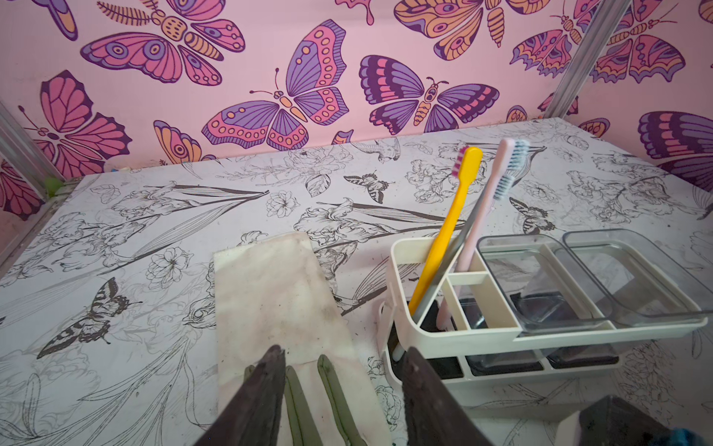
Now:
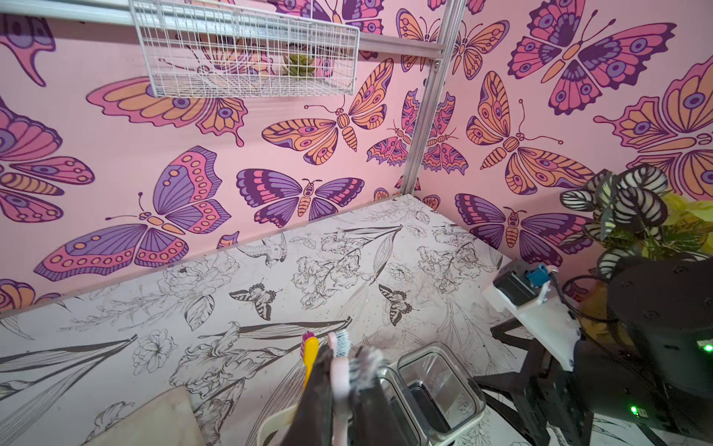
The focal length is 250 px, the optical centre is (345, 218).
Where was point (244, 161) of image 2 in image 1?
[370, 45]
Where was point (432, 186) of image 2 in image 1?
[600, 107]
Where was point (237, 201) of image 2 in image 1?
[356, 93]
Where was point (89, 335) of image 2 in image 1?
[236, 184]
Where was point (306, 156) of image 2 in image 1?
[437, 47]
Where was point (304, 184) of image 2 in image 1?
[428, 85]
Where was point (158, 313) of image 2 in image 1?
[284, 180]
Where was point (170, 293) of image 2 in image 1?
[293, 167]
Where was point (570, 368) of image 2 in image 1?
out of view
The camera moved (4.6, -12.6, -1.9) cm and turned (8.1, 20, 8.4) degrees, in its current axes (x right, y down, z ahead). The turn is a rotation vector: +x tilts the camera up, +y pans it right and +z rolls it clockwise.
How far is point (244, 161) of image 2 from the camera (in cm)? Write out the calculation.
In image 1: (370, 45)
Lens distortion: small, but non-square pixels can throw off triangulation
Depth by eye ≈ 53.3 cm
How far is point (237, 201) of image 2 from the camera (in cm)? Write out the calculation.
In image 1: (356, 93)
Lens distortion: small, but non-square pixels can throw off triangulation
Depth by eye ≈ 56.2 cm
